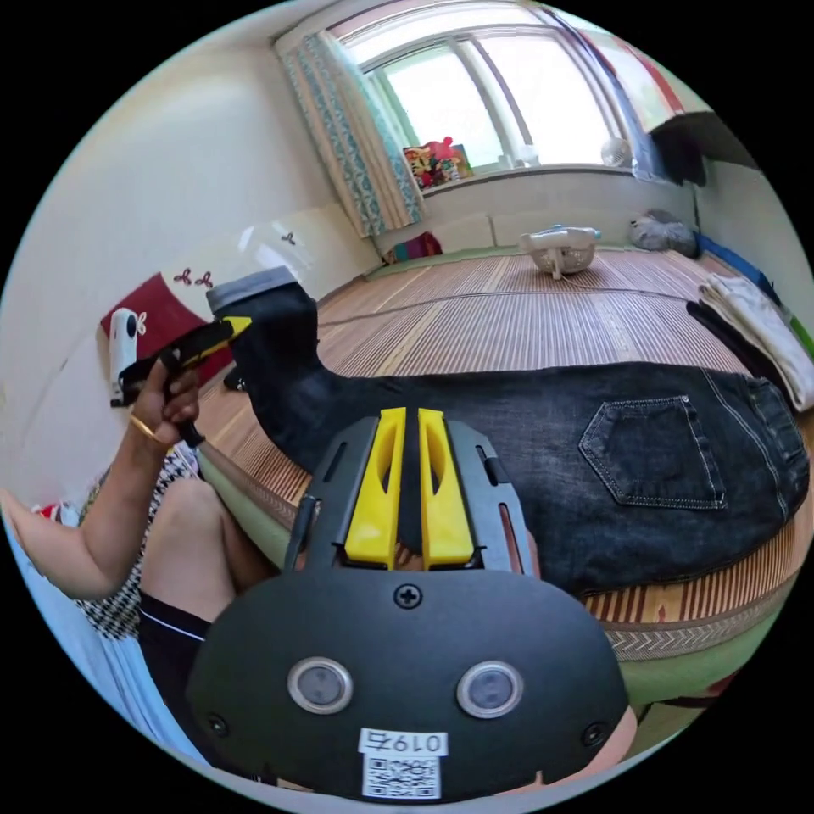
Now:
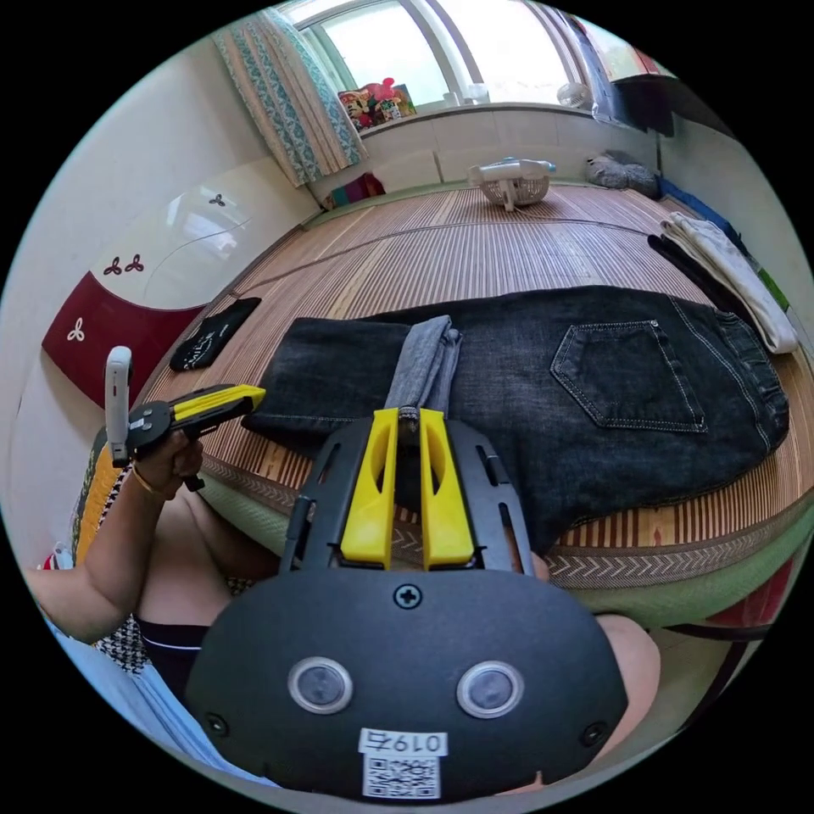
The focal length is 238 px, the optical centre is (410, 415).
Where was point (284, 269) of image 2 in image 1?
[344, 315]
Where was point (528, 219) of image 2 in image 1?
[574, 288]
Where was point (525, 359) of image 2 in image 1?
[556, 433]
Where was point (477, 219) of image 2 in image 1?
[526, 287]
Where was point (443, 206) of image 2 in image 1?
[495, 272]
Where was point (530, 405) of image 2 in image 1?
[555, 478]
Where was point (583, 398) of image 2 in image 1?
[607, 476]
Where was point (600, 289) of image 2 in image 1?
[636, 365]
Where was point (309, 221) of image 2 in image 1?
[371, 273]
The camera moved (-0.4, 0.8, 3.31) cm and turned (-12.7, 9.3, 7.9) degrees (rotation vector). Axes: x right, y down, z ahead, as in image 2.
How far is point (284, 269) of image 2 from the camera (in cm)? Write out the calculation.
Match in image 1: (344, 315)
Lens distortion: too large to triangulate
Depth ~ 110.8 cm
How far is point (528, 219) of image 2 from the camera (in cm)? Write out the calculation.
Match in image 1: (574, 288)
Lens distortion: too large to triangulate
Depth ~ 65.1 cm
